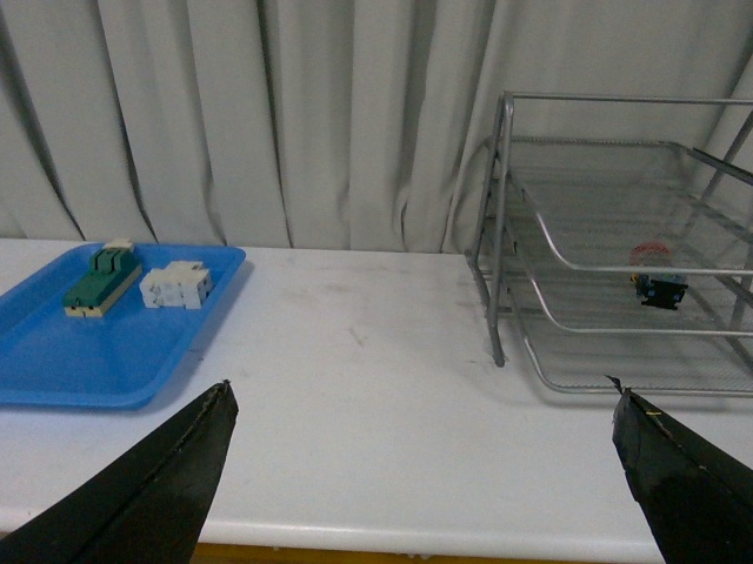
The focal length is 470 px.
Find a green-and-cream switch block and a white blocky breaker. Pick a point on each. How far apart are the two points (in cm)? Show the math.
Green-and-cream switch block: pixel (101, 280), depth ≈ 61.5 cm
White blocky breaker: pixel (178, 283), depth ≈ 59.6 cm
Offset in the image plane ≈ 11.0 cm
Depth offset = 61.5 − 59.6 = 1.9 cm
Straight-line distance = √(offset in the image plane² + depth offset²) = √(11.0² + 1.9²) = 11.2 cm
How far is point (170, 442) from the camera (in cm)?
7.8
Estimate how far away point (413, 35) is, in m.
0.569
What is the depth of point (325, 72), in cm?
59.3
